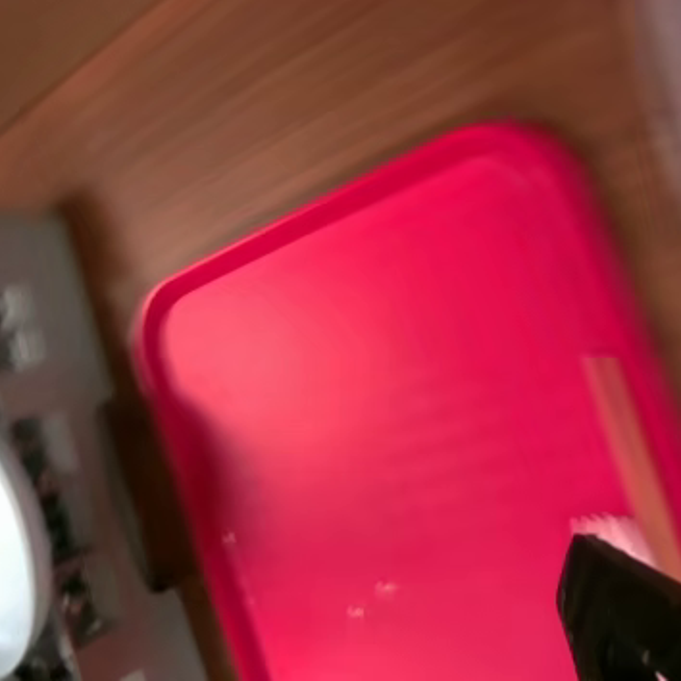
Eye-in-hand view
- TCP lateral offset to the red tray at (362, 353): 6 cm right
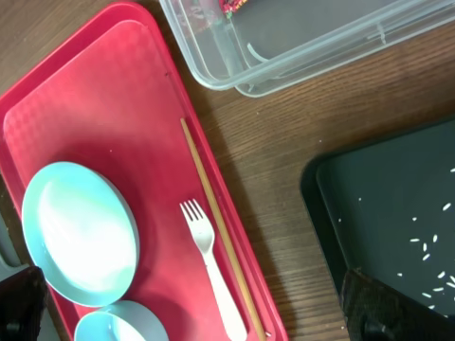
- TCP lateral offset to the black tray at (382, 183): 15 cm right
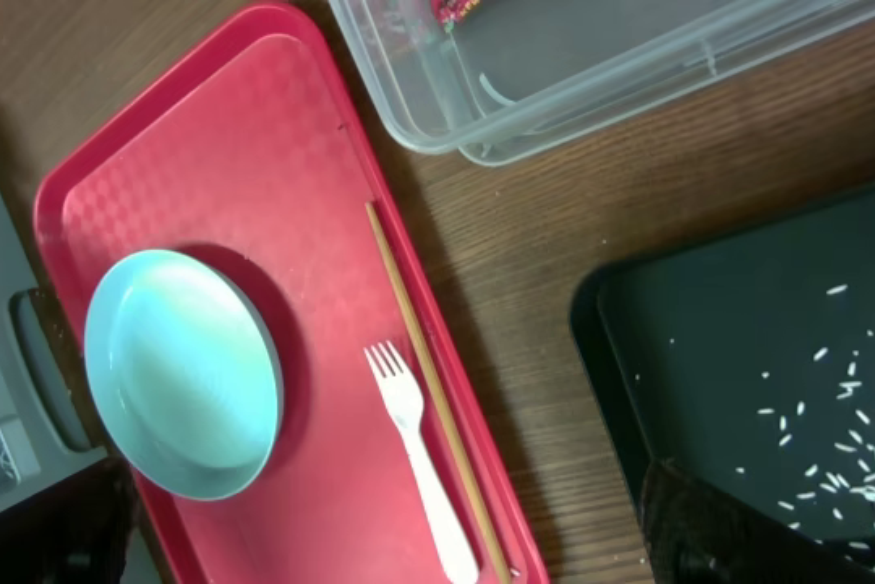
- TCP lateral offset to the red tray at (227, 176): 11 cm left
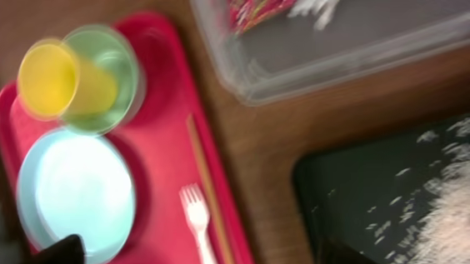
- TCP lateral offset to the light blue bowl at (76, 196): 17 cm left
